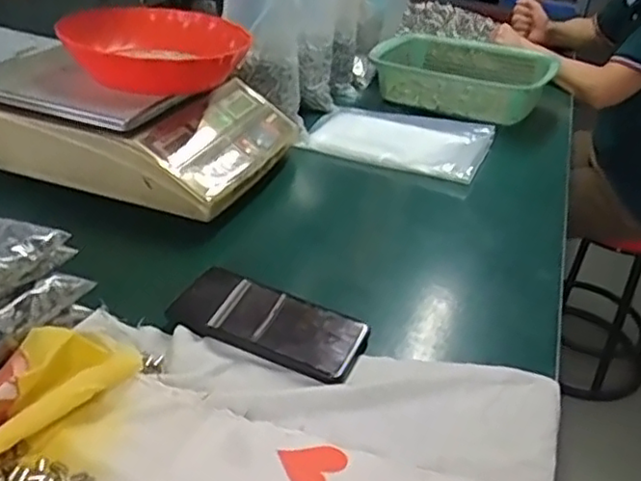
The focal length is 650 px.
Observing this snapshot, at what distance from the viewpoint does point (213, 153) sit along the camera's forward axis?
0.735 m

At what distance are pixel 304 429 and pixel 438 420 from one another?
0.100m

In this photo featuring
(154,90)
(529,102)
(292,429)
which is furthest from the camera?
(529,102)

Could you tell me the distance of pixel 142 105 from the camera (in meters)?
0.705

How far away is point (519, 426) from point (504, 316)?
15.3cm

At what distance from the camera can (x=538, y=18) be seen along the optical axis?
136.2 cm

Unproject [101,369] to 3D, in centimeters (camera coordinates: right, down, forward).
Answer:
(-15.5, 9.2, 47.3)

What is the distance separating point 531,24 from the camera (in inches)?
54.48

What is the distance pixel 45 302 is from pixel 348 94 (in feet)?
2.436

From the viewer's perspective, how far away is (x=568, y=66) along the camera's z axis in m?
1.179

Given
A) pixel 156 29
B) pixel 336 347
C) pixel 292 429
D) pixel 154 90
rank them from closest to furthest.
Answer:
pixel 292 429
pixel 336 347
pixel 154 90
pixel 156 29

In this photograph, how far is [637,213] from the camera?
1416 millimetres

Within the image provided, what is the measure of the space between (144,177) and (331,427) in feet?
1.144

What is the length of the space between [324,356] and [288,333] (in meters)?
0.039

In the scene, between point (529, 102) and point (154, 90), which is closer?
point (154, 90)

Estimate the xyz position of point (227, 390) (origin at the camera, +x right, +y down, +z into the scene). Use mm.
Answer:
(-69, 112, 491)

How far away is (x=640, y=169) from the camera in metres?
1.350

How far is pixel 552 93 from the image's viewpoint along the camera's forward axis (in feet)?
4.109

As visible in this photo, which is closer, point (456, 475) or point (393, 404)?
point (456, 475)

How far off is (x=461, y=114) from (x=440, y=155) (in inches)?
8.33

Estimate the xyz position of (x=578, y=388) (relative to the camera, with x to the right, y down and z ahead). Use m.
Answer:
(0.652, 0.375, 1.608)

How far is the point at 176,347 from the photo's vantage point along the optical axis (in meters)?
0.533

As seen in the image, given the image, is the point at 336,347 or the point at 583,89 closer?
the point at 336,347
